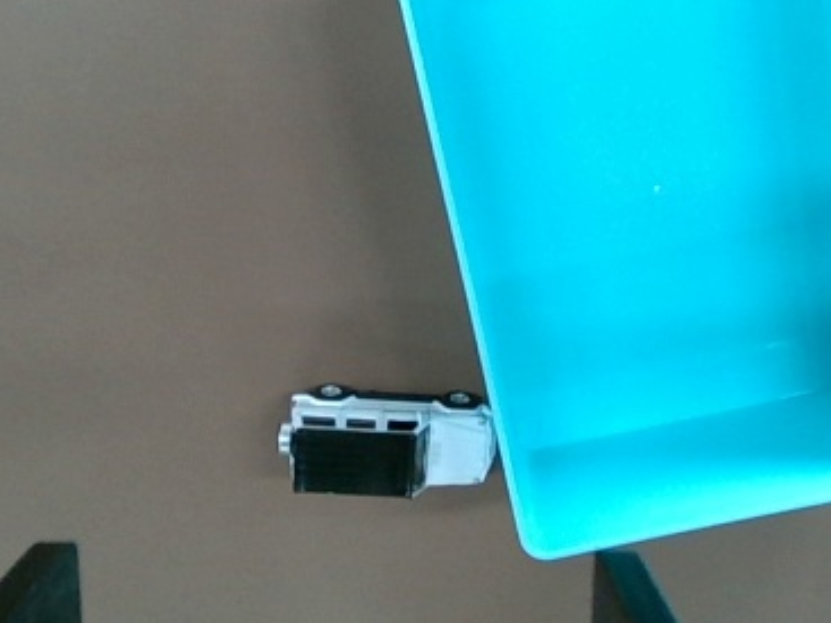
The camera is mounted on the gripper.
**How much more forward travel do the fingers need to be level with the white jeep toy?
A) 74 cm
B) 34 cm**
B)

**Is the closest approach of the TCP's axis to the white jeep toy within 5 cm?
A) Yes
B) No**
B)

